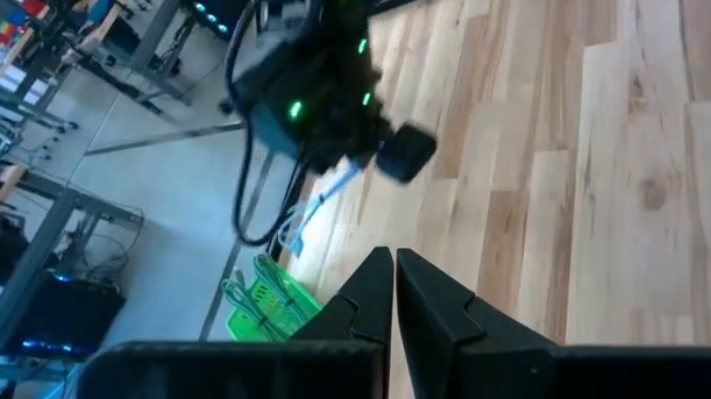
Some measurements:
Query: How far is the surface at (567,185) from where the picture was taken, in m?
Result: 0.406 m, roughly.
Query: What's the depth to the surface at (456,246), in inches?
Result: It's 17.6 in away.
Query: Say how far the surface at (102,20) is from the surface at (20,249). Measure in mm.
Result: Looks like 1912 mm.
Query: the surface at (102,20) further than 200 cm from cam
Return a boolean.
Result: true
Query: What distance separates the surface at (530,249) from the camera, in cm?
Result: It's about 39.8 cm away.
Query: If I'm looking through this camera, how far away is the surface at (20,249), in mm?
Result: The depth is 2309 mm.
